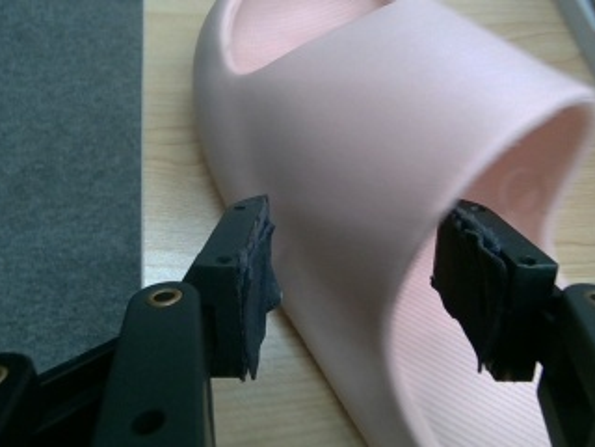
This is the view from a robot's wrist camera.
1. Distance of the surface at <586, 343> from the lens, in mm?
58 millimetres
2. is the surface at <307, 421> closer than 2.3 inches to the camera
No
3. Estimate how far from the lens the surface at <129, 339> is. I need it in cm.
6.1 centimetres
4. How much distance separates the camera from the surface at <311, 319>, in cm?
13.4 centimetres
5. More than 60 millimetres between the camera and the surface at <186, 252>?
Yes
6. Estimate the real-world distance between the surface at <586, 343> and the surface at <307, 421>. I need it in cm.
9.8 centimetres
